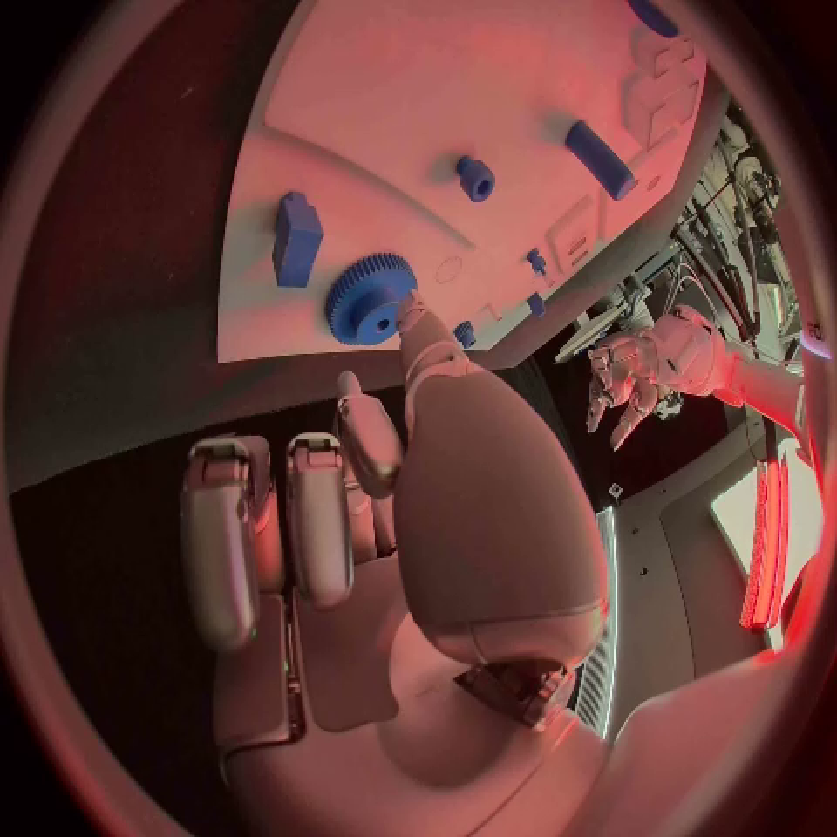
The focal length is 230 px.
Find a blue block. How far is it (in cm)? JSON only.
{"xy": [295, 238], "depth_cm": 6.3}
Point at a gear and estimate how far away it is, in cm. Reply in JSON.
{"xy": [368, 293], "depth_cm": 12.4}
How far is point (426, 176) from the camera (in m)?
0.078
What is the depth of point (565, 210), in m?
0.147
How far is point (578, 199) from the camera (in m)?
0.138
